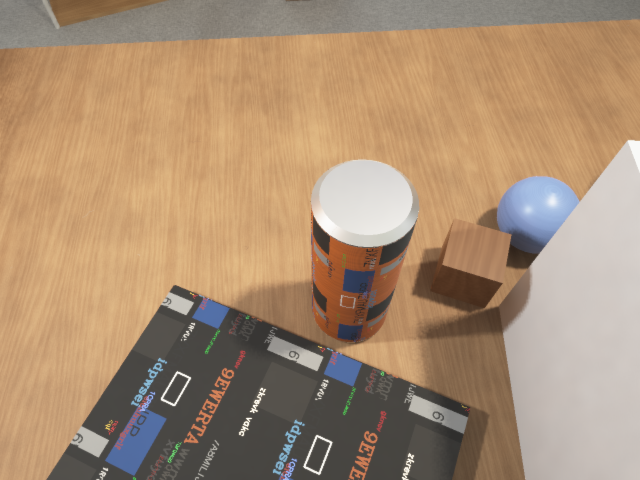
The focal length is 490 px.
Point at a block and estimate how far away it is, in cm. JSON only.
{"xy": [471, 263], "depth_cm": 32.3}
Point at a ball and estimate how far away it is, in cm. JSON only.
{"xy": [535, 211], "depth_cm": 33.3}
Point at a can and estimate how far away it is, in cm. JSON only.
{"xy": [358, 245], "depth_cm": 22.4}
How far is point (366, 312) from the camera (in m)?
0.289
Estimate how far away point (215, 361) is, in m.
0.310
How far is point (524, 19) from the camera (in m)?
1.831
